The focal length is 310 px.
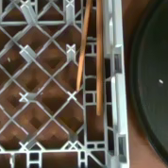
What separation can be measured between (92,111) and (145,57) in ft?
0.362

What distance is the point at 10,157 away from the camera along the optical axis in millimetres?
412

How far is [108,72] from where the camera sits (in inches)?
16.30

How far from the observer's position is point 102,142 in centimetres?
41.9

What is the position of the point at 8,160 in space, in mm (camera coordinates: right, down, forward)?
(-98, 98, 413)

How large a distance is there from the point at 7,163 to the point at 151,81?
0.224 m

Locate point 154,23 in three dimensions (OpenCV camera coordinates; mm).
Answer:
(104, -90, 444)

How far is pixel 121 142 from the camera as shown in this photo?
0.339 m

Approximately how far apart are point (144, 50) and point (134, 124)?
0.348 ft

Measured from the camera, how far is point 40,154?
0.413m

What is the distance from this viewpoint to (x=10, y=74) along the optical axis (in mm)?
422

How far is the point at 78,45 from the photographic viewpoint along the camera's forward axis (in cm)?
43.4

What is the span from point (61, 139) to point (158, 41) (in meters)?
0.194

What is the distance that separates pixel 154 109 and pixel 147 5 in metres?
0.153

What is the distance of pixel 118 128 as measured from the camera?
33.3cm

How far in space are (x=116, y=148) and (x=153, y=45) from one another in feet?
0.573

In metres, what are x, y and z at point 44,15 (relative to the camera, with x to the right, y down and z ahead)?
(-0.056, -0.099, 0.436)

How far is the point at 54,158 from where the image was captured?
419 mm
